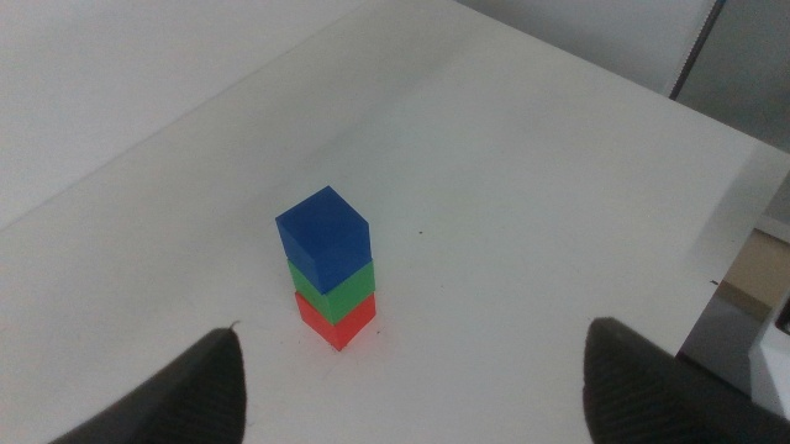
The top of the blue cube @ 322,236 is 14.3 cm above the table.
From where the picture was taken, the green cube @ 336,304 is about 45.4 cm away.
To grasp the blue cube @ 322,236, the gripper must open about 6.5 cm.
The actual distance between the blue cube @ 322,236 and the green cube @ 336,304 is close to 6.8 cm.
